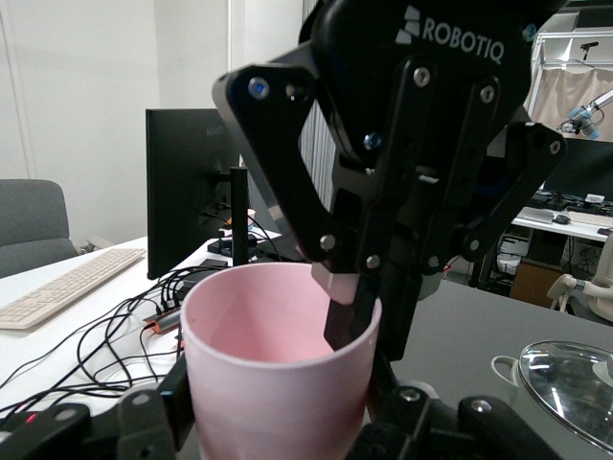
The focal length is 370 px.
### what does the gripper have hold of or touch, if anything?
it's gripping the rim of a pink cup.

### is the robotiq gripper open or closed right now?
mostly closed

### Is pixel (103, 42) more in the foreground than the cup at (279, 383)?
No.

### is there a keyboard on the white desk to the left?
yes, there's a light-colored keyboard on the white desk.

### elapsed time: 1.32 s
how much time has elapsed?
1.32 s have elapsed.

